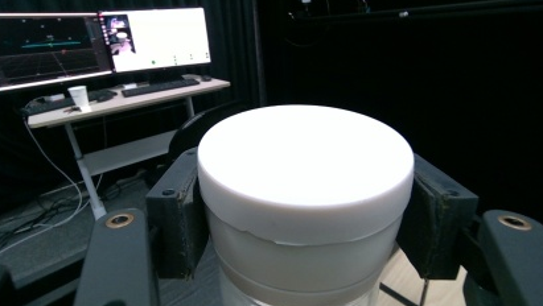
<question>From where this photo was taken, how far away is point [160, 34]?</question>
<answer>175 cm</answer>
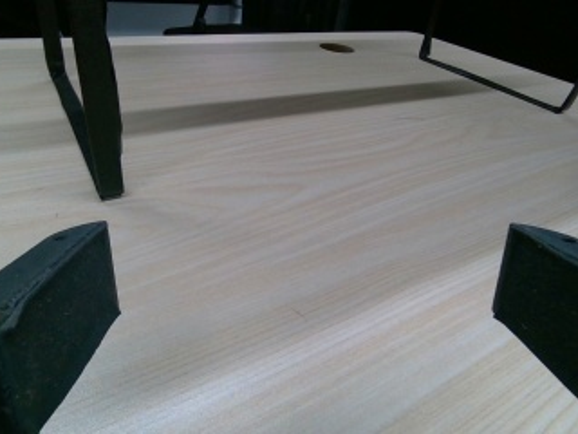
<question>From where this photo was taken, how far away is point [262, 216]?</question>
<answer>21 cm</answer>
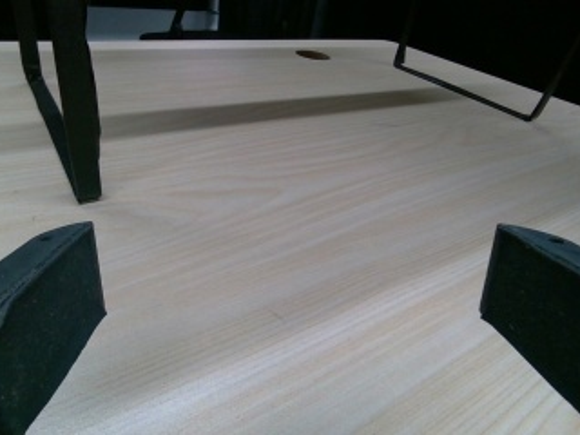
<question>From where this photo was taken, how far away is point [345, 374]?</question>
<answer>15 cm</answer>
